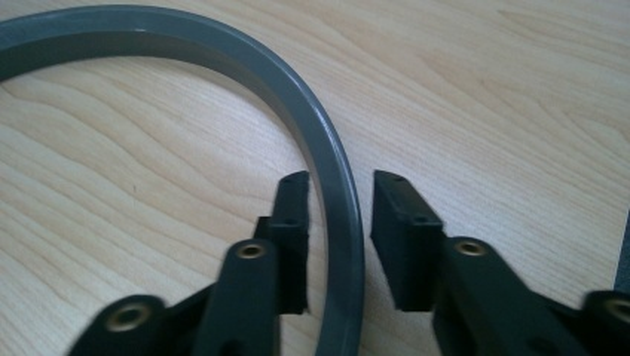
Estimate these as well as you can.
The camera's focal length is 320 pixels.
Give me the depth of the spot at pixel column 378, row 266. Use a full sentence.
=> The spot at pixel column 378, row 266 lies at roughly 4.0 inches from the camera.
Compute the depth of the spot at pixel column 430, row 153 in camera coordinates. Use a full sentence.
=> From the lens, the spot at pixel column 430, row 153 is about 5.6 inches away.
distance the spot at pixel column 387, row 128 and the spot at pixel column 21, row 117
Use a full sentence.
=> Taking depth into account, the spot at pixel column 387, row 128 and the spot at pixel column 21, row 117 are 7.2 inches apart.
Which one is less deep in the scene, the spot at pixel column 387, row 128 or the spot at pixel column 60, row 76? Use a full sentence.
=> In this photo, of the spot at pixel column 387, row 128 and the spot at pixel column 60, row 76, the one closer to the camera is the spot at pixel column 387, row 128.
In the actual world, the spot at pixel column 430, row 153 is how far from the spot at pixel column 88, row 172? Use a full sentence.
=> Between the spot at pixel column 430, row 153 and the spot at pixel column 88, row 172, the distance is 6.1 inches.
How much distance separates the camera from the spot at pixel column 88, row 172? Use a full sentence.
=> The spot at pixel column 88, row 172 has a depth from the camera of 5.8 inches.
